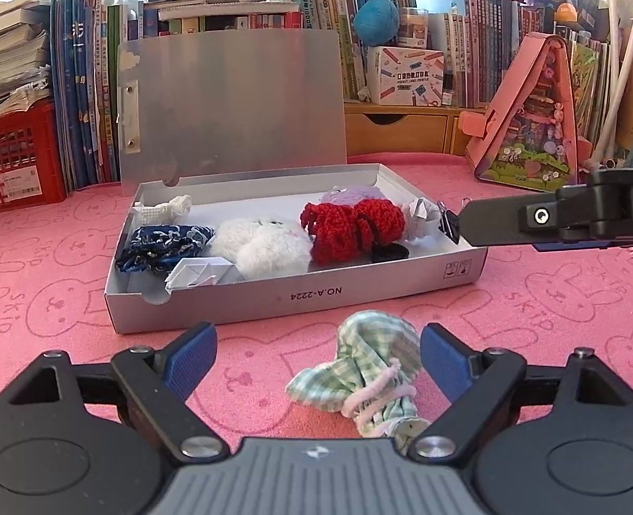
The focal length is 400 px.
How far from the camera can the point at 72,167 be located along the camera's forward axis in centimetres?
46.5

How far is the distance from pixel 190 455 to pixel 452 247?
0.331 metres

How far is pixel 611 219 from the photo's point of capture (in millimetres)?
87

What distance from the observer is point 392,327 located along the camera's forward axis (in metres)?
0.190

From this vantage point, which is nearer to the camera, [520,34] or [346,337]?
[346,337]

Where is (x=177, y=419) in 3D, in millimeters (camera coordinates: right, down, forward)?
(-27, 31, 68)

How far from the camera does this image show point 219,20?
48.0cm

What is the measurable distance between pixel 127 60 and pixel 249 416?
0.472 metres

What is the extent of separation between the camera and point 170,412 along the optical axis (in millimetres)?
70

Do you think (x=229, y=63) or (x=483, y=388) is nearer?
(x=483, y=388)

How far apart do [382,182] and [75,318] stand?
0.376 meters

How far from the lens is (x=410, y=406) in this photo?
17.6 centimetres

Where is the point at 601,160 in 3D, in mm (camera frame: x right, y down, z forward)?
(598, -195, 656)

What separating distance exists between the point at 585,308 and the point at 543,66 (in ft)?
1.194

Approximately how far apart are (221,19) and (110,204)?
30.2cm

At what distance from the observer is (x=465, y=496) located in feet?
0.160

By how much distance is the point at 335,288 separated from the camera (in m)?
0.280

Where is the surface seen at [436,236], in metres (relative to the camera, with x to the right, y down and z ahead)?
(0.115, -0.020, 0.369)

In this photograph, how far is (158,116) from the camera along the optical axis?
1.542ft

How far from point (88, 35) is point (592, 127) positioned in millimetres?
934

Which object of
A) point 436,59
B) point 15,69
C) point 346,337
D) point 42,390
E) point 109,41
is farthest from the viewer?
point 436,59

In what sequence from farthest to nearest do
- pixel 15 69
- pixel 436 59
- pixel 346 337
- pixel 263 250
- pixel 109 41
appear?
pixel 436 59 > pixel 109 41 > pixel 15 69 > pixel 263 250 > pixel 346 337
